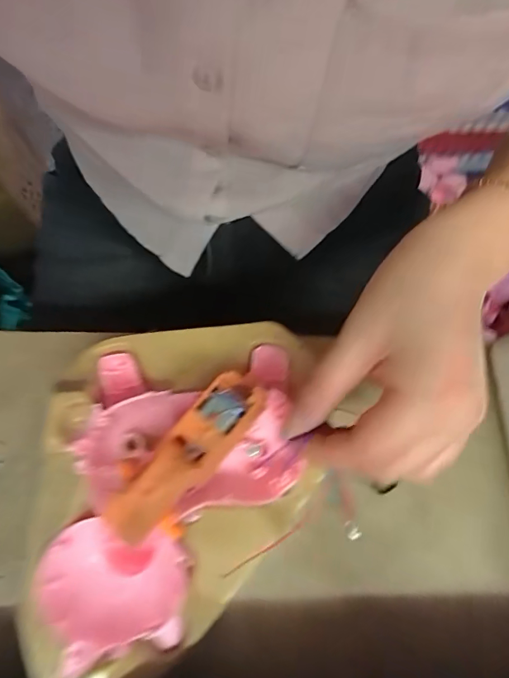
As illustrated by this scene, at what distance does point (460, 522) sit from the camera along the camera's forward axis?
0.269 m

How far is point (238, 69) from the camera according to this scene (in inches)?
6.96

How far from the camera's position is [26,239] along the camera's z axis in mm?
849

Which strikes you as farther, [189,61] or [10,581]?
[10,581]

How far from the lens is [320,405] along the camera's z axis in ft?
0.638

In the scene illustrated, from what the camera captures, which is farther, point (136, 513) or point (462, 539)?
point (462, 539)

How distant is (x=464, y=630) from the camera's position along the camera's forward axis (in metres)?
0.254

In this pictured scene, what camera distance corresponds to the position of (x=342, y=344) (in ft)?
0.635

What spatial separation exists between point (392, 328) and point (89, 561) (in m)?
0.193

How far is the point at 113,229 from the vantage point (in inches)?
15.50

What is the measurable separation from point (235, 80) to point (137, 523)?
199mm

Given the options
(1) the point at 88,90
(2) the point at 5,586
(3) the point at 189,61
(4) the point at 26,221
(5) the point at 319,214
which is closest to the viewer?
(3) the point at 189,61

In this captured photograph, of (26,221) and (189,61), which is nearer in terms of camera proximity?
(189,61)

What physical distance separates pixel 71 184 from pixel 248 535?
37.7cm

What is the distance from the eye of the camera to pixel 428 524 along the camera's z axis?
27.0cm

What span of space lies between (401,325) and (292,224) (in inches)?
6.50

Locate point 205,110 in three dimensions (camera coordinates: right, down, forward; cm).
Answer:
(-2.4, -11.1, 19.6)

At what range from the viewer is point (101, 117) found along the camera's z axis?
0.710ft

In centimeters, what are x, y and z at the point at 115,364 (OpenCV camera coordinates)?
(-8.8, 1.5, 25.7)

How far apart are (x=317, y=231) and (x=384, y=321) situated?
0.537 feet

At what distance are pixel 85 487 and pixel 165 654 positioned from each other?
96 millimetres

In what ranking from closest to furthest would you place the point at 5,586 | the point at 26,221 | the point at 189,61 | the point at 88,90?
the point at 189,61 < the point at 88,90 < the point at 5,586 < the point at 26,221

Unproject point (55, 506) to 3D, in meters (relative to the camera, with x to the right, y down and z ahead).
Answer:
(-0.107, 0.089, 0.220)
